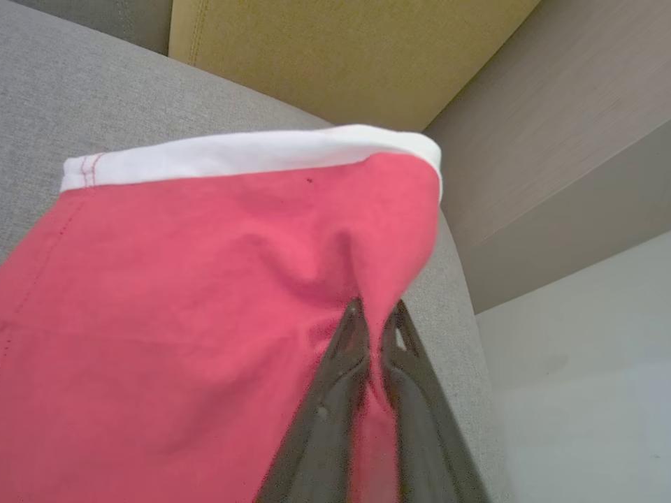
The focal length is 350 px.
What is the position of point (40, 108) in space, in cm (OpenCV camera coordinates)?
(-15.9, -7.7, 20.1)

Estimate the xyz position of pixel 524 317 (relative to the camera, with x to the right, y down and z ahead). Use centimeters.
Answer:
(32.9, 11.4, 56.2)

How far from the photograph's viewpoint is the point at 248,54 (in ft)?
1.153

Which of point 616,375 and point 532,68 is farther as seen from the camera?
point 616,375

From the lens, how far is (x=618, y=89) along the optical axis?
276 millimetres

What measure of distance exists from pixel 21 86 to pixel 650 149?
44.4 cm

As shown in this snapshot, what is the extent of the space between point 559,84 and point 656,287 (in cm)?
33.0

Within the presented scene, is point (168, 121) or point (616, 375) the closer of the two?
point (168, 121)

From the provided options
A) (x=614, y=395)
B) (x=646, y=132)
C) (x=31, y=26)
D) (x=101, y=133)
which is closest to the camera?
(x=101, y=133)

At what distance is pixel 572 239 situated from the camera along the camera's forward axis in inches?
15.92

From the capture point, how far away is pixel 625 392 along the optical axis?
41.2cm

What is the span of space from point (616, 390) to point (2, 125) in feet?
2.160

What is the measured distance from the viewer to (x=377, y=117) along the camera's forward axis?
0.422 meters

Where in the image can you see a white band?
[212, 156]

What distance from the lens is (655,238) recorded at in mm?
437

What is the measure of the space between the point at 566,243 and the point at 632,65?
21.2 cm

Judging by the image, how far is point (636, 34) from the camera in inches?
10.53

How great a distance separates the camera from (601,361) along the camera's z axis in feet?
1.509
